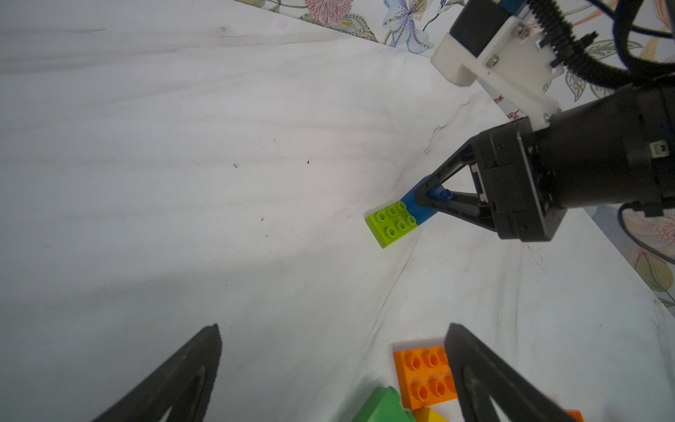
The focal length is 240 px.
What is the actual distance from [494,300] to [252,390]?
0.777 ft

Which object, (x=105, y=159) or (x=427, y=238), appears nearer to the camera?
(x=105, y=159)

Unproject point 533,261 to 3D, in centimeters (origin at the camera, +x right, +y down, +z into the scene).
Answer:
(25.6, 6.7, 30.5)

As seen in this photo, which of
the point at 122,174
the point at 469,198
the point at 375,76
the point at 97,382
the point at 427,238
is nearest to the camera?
the point at 97,382

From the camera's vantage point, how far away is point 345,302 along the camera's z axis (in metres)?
0.180

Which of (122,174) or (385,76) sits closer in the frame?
(122,174)

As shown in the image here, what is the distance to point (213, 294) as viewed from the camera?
0.150 metres

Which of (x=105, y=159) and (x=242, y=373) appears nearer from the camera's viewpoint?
(x=242, y=373)

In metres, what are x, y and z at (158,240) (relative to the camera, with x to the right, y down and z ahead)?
(-0.113, 0.021, 0.153)

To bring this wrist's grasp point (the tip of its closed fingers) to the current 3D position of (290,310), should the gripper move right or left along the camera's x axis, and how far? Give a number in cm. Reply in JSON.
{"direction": "left", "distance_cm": 3.0}

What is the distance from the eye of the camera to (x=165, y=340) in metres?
0.130

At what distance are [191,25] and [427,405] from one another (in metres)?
0.409

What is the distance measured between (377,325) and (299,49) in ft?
1.138

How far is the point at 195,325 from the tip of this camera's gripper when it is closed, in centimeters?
9.3

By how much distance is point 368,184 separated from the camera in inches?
10.04

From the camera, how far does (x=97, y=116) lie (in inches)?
6.96

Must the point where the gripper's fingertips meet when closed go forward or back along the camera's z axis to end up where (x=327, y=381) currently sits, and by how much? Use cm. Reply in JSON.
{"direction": "forward", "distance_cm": 5.5}

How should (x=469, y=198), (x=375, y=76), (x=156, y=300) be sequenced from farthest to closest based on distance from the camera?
(x=375, y=76) > (x=469, y=198) > (x=156, y=300)

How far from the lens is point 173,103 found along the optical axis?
210mm

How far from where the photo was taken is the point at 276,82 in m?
0.282

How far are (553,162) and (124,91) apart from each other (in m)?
0.313

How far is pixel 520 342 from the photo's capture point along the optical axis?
0.748 ft

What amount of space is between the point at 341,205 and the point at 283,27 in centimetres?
29.1

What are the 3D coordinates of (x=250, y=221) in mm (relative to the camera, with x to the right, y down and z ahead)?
(-65, 11, 183)

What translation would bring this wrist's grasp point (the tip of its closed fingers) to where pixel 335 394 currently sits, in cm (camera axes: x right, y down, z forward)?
(0.1, 6.1, 5.3)

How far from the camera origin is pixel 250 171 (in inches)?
8.09

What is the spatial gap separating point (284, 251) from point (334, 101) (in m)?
0.209
